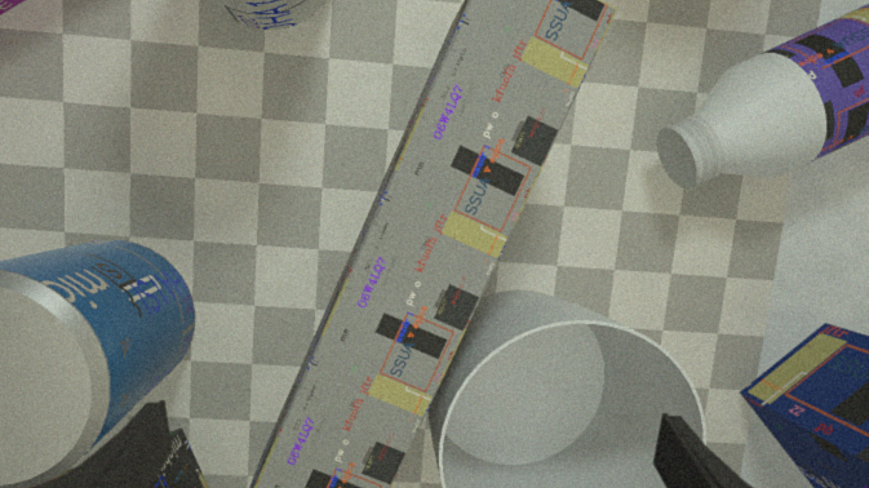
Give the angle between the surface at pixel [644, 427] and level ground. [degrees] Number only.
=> 87
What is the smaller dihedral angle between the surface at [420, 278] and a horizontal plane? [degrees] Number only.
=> 0
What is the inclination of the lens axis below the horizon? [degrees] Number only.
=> 81
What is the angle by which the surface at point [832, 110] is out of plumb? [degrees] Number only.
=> 80
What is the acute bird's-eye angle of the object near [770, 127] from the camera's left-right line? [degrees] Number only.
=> 24
